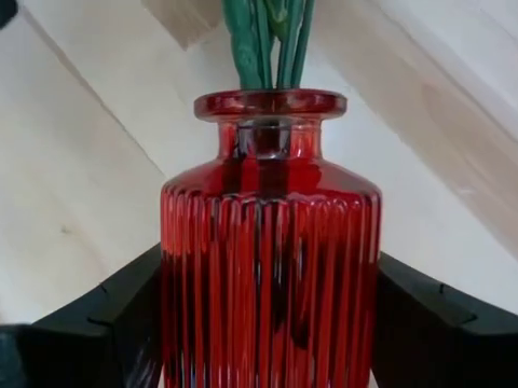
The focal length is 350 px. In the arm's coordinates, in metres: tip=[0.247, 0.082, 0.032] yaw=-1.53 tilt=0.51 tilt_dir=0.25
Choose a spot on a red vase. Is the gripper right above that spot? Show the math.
Red vase: at (270, 215)
Going straight down, the gripper lands at: (260, 254)
Gap right in the picture ~ 0.002 m
Gap up in the picture ~ 0.008 m
Picture right, in the arm's axes = (cos(yaw), sin(yaw)) = (cos(-1.53), sin(-1.53)) = (0.041, -0.999)
Picture up, in the arm's axes = (-sin(yaw), cos(yaw)) = (0.999, 0.041)
Move = gap right * picture right + gap up * picture up = 0.002 * (0.041, -0.999) + 0.008 * (0.999, 0.041) = (0.008, -0.002) m
Target = tip + move = (0.247, 0.082) + (0.008, -0.002) = (0.255, 0.080) m
Length of the move = sqrt(0.008**2 + (-0.002)**2) = 0.008 m
Lined up (within 0.02 m)? 0.008 < 0.02, so yes
